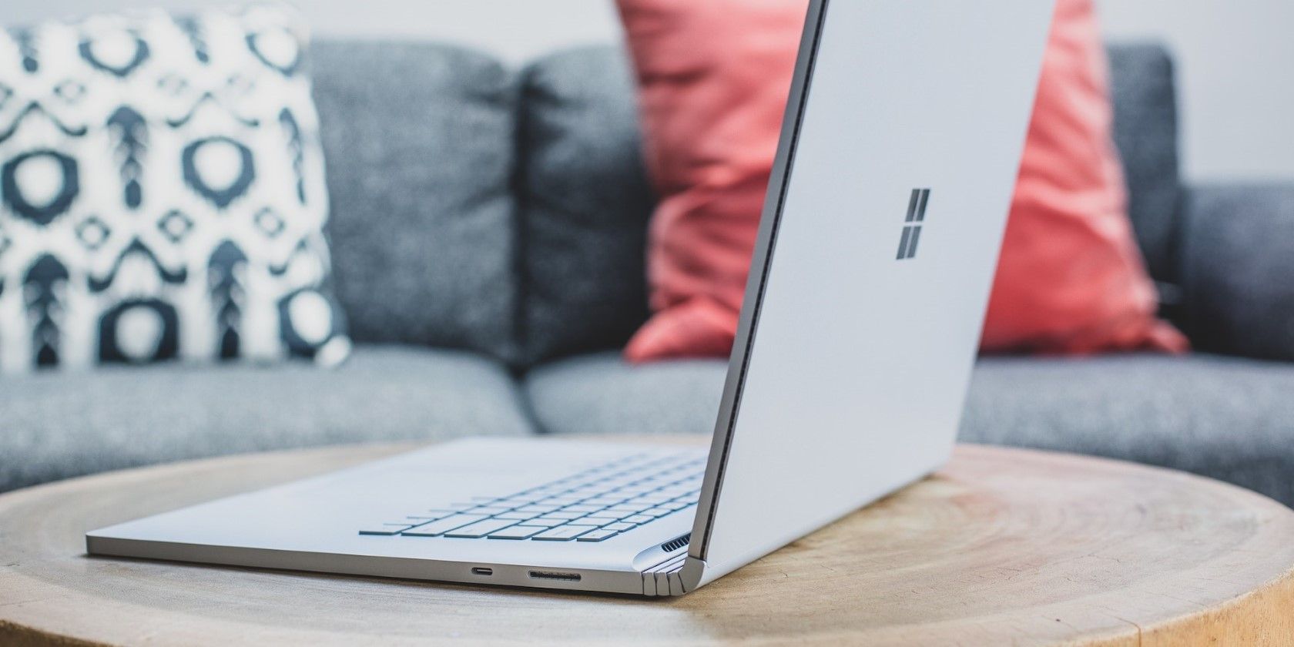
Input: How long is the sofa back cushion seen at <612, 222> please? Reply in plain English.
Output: The actual length of the sofa back cushion seen at <612, 222> is close to 0.719 metres.
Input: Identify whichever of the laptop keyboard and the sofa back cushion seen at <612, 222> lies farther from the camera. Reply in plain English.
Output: Of the laptop keyboard and the sofa back cushion seen at <612, 222>, the one sitting further away is the sofa back cushion.
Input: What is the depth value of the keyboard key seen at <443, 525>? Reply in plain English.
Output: The keyboard key seen at <443, 525> sits 0.757 metres from the camera.
